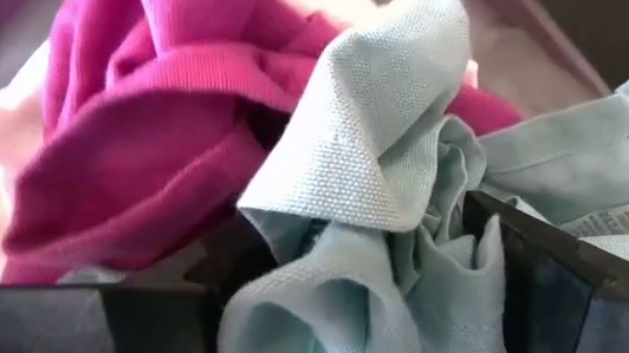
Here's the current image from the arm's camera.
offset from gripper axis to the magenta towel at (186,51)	left: 4.5 cm / up: 4.6 cm
